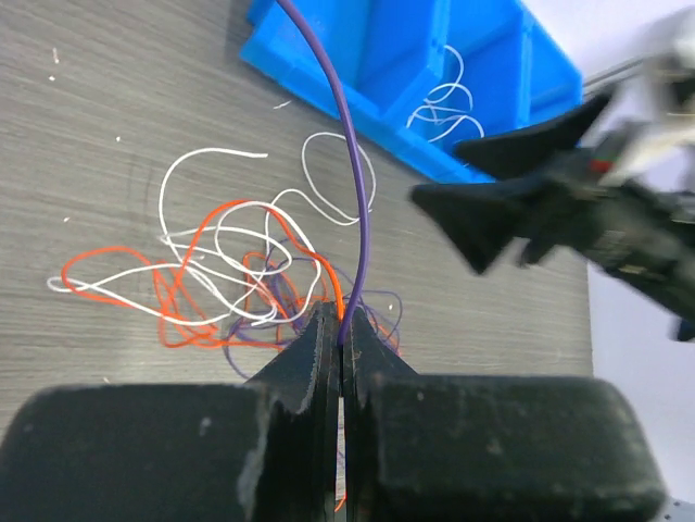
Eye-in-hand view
The range from the camera to the spot at pixel (556, 320) is 70.6 centimeters.
Of the spot at pixel (17, 140) and the spot at pixel (381, 22), the one sitting further away is the spot at pixel (381, 22).
The spot at pixel (80, 435) is at a depth of 3.1 centimeters.
In this image, the depth of the spot at pixel (9, 244) is roughly 27.2 centimeters.
From where the picture was taken, the spot at pixel (593, 374) is about 76.8 centimeters away.
The depth of the spot at pixel (228, 38) is 39.0 centimeters.
Measured point to point, the spot at pixel (593, 374) and the spot at pixel (381, 22) are 68.9 centimeters apart.
